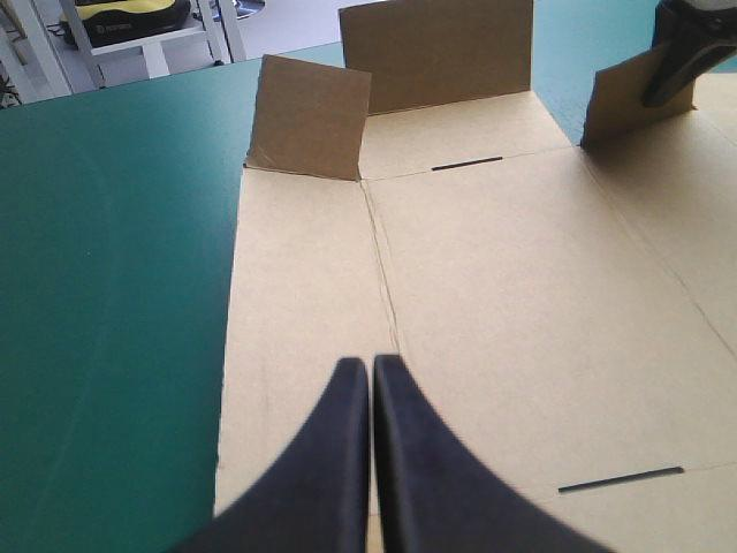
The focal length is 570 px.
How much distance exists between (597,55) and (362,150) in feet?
0.997

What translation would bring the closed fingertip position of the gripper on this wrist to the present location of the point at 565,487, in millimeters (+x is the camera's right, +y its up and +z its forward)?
(90, -78, 141)

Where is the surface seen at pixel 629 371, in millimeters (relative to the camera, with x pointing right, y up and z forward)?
(141, -66, 306)

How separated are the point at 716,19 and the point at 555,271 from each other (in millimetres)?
198

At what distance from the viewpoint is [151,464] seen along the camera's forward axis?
0.976ft

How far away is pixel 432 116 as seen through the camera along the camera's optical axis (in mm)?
523

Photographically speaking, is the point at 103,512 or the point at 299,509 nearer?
the point at 299,509

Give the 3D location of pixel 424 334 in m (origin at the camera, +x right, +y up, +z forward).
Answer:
(0.036, -0.051, 0.336)

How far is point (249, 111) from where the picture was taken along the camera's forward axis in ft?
1.991

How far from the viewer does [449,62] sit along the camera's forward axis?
19.99 inches

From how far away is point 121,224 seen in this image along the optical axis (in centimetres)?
46.9

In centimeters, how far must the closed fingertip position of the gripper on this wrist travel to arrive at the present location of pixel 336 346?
21.9

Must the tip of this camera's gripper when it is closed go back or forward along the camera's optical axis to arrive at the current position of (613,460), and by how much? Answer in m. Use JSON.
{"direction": "forward", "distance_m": 0.150}

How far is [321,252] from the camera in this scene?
1.319ft

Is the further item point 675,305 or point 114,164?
point 114,164

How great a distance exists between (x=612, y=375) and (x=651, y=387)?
1.9cm

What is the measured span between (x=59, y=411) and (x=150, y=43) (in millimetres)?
2676

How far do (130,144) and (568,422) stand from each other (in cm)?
48.3

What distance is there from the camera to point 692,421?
11.09 inches

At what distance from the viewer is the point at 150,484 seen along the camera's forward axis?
0.289 m

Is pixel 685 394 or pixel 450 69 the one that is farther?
pixel 450 69

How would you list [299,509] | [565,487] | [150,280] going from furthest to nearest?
[150,280] > [565,487] > [299,509]

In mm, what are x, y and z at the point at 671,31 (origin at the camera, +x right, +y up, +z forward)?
(217, 153, 406)

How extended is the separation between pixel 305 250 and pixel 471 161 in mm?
163

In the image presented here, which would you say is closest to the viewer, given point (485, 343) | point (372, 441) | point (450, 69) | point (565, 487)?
point (372, 441)

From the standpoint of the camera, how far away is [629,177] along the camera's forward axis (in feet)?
1.419

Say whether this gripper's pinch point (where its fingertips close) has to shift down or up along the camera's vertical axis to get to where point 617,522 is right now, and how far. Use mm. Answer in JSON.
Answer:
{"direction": "down", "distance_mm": 87}
